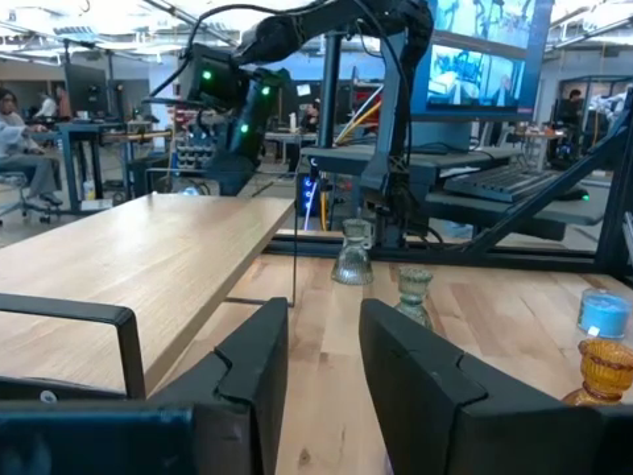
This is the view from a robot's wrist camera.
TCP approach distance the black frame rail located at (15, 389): 46 millimeters
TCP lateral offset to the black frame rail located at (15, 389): left 123 millimeters
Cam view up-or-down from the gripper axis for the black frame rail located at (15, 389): down
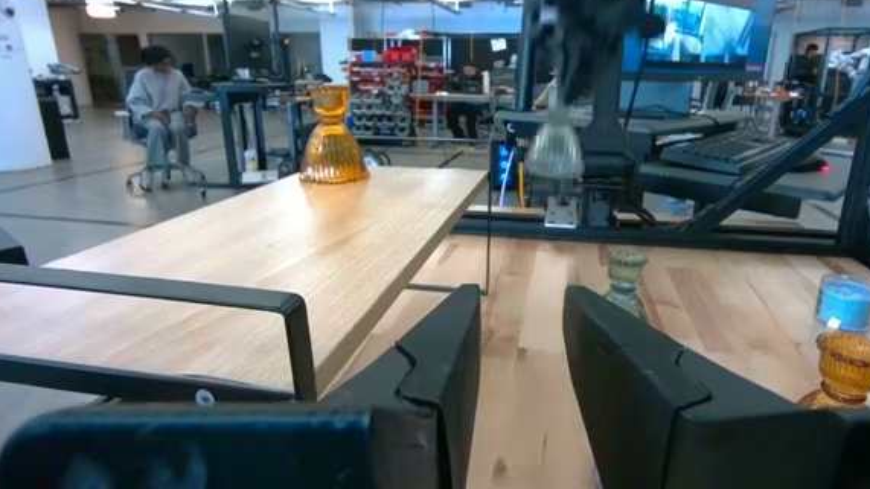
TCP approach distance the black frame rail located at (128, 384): 49 millimeters
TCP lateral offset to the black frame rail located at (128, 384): left 138 millimeters
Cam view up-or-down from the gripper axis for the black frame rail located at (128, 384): down
